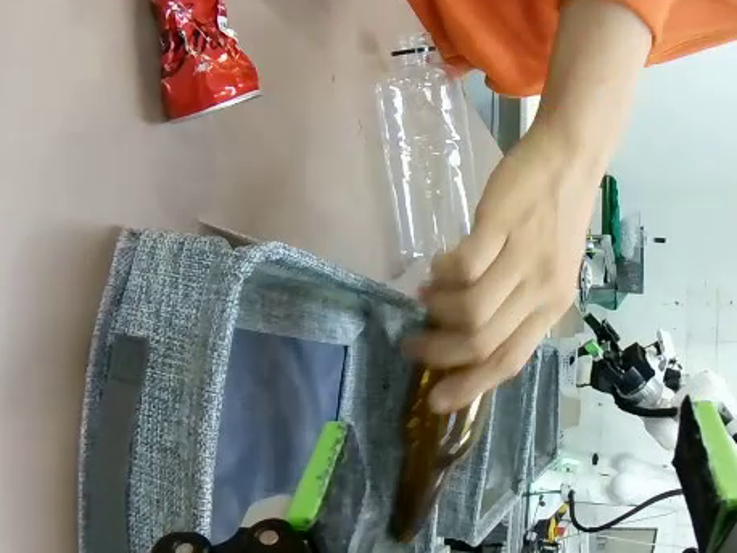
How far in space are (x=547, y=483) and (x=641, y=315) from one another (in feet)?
5.20

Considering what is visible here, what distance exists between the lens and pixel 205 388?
0.696 feet

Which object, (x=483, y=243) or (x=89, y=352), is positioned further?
(x=483, y=243)

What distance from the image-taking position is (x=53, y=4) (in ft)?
0.73

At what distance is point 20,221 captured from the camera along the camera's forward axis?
22.1 cm

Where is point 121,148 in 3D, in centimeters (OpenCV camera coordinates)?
(-12.5, -6.3, 27.1)

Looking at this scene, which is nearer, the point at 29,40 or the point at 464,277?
the point at 29,40

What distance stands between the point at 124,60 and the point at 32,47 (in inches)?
2.23

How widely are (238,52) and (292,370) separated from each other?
0.710ft

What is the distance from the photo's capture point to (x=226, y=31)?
0.951 feet

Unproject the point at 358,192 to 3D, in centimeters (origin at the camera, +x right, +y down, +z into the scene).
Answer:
(-0.9, -7.2, 49.7)

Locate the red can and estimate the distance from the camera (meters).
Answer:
(193, 8), 0.270 meters

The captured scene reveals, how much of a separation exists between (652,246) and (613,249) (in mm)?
1066

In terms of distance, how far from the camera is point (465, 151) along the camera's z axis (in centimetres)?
76.8

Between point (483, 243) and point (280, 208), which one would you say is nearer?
point (483, 243)

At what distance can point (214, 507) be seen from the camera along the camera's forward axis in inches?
12.94

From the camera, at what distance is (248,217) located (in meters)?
0.37

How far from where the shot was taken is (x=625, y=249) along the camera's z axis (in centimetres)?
260.9
